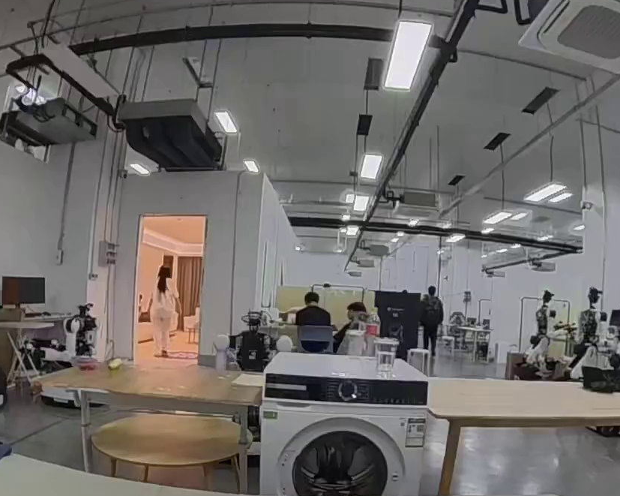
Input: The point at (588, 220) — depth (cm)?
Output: Close to 600.1 cm.
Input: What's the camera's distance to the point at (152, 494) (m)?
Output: The depth is 0.926 m.
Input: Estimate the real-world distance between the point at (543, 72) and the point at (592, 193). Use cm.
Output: Somewhere around 219.4 cm.
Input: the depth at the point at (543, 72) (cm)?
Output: About 627.1 cm from the camera.
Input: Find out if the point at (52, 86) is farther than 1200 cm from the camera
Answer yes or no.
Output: No
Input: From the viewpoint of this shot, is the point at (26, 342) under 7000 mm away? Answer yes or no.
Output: Yes
